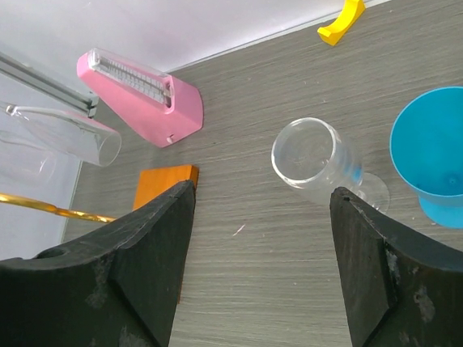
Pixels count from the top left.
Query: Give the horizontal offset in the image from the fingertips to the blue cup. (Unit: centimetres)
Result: right by 16.6 centimeters
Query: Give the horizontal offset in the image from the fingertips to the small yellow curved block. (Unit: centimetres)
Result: right by 9.6 centimeters
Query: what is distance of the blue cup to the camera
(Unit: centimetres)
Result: around 30.3 centimeters
